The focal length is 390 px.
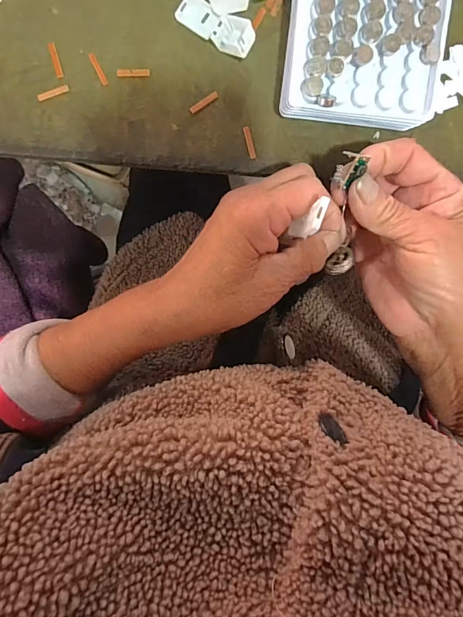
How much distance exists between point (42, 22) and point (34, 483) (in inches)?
11.29

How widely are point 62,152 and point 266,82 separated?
15.3 centimetres

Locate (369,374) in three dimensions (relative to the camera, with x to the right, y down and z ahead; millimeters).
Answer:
(126, 60, 354)

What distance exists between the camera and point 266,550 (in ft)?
0.584

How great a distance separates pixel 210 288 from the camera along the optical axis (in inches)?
8.78

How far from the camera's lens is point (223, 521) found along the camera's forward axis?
178mm

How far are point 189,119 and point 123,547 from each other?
26.1 cm

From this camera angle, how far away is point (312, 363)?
0.242 metres

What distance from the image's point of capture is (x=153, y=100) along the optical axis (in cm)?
27.3

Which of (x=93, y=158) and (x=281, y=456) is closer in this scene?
(x=281, y=456)

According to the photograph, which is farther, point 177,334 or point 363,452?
point 177,334

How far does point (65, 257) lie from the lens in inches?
19.82

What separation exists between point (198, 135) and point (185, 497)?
23.4cm

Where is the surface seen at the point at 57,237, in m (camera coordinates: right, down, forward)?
(-0.223, -0.091, 0.498)

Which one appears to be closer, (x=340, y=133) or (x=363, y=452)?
(x=363, y=452)

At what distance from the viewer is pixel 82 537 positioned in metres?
0.161

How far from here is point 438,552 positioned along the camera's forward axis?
16.2 cm

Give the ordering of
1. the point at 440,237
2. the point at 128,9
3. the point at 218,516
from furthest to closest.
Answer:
the point at 128,9, the point at 440,237, the point at 218,516

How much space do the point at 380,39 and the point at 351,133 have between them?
57mm

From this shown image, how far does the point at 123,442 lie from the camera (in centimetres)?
17.5

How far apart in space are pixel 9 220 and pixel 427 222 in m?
0.474

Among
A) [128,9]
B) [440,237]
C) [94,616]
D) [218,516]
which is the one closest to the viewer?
[94,616]

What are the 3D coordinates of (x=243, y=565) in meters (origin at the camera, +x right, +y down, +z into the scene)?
(0.005, 0.117, 0.177)
